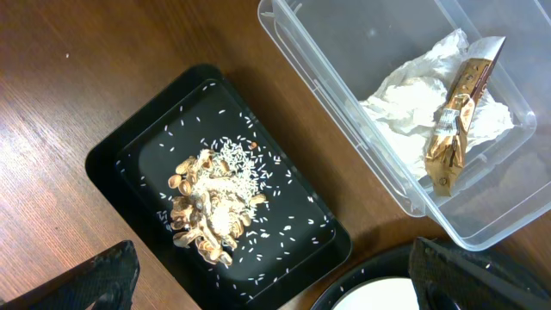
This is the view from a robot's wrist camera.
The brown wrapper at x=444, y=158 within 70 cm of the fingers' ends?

yes

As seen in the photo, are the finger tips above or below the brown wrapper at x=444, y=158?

below

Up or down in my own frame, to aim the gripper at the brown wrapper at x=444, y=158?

down

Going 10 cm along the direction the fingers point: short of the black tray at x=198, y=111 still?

yes

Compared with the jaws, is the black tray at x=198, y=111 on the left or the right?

left

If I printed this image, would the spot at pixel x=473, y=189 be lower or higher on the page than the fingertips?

higher

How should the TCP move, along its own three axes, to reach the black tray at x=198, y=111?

left: 9.2 cm; down: 2.7 cm; forward: 25.1 cm

